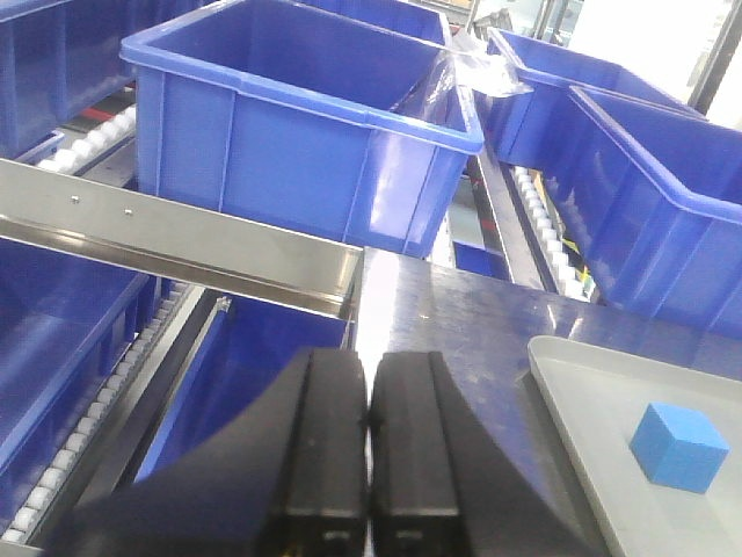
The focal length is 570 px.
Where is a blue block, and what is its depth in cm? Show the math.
Pixel: (681, 446)
Opposite edges: (668, 486), (690, 409)
Size in pixels = √((690 - 668)² + (486 - 409)²) = 80 px
Actual size ≈ 4.9 cm
Distance = focal length · actual size / size in pixels = 570 · 4.9 / 80 = 34.9 cm
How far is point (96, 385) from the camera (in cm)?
100.5
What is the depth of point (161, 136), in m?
0.557
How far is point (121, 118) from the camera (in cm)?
79.3
